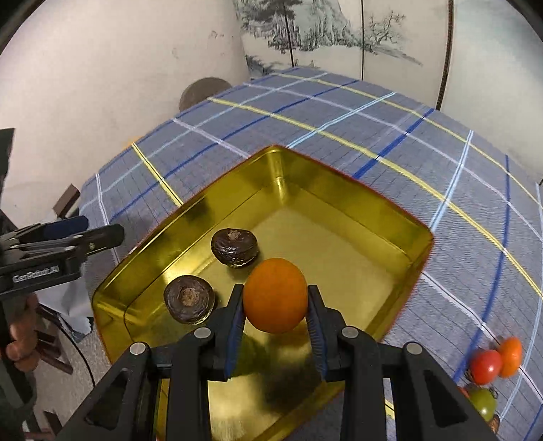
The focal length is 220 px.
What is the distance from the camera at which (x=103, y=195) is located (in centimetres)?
31.1

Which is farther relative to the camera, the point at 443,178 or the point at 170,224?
the point at 443,178

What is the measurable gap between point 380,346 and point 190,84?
1767 mm

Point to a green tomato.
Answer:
(484,403)

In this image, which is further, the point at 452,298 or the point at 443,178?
the point at 443,178

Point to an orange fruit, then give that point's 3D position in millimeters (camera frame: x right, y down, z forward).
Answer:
[276,294], at (2, 34, 96)

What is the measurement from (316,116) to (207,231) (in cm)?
26.7

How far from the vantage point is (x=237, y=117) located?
14.92 inches

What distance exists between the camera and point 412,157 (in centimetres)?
25.2

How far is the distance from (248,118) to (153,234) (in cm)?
28.6

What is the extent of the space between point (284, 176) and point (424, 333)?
207mm

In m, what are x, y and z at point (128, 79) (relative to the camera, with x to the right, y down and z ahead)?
(-0.956, -0.967, 1.006)

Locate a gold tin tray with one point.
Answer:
[401,243]

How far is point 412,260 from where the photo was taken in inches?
6.35

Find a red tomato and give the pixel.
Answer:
[484,365]

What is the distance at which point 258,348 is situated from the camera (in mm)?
145

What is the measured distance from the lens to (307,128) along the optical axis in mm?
317

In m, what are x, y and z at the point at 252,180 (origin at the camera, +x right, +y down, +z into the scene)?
(-0.020, -0.041, 0.223)

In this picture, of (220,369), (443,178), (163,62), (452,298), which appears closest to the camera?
(220,369)

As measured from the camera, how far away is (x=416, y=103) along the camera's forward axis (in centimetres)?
36.7

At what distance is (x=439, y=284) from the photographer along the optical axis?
0.148m
